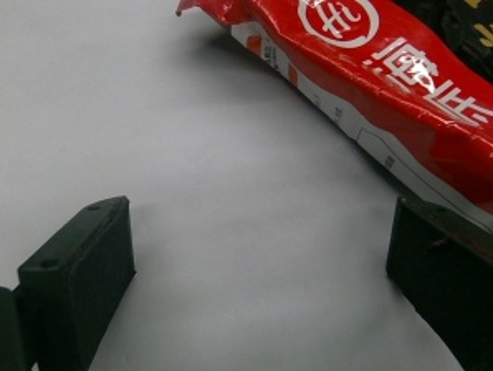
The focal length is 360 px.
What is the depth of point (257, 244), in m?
0.111
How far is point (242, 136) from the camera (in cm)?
12.9
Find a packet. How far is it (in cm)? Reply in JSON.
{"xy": [480, 154], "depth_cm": 8.5}
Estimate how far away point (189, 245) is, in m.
0.111
